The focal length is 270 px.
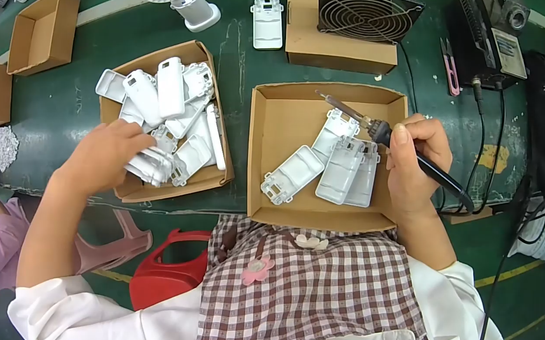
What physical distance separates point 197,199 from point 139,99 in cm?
18.9

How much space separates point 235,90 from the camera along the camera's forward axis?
41.1 centimetres

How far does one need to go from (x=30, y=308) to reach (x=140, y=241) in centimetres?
104.4

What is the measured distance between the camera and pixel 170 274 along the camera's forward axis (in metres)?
0.783

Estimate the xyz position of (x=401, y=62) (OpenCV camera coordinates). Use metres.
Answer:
(0.225, -0.174, 0.389)

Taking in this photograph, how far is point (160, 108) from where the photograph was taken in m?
0.365

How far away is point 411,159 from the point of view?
0.753ft

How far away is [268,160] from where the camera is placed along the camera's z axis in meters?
0.413

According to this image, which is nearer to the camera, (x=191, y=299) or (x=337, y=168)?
(x=191, y=299)

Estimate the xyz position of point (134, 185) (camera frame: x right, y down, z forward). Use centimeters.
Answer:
(-24.3, 3.0, 43.2)

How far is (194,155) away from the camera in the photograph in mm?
388

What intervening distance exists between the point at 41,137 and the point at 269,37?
56.3 centimetres

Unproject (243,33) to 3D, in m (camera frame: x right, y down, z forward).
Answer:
(-0.041, -0.227, 0.404)

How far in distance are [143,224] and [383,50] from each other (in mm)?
1217

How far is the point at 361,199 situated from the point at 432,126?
184 millimetres

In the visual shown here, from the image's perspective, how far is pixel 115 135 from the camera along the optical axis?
1.029 ft

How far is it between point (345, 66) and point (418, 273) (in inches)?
11.90

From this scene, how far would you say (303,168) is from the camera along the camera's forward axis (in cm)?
38.9

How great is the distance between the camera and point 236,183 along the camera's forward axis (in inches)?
16.67
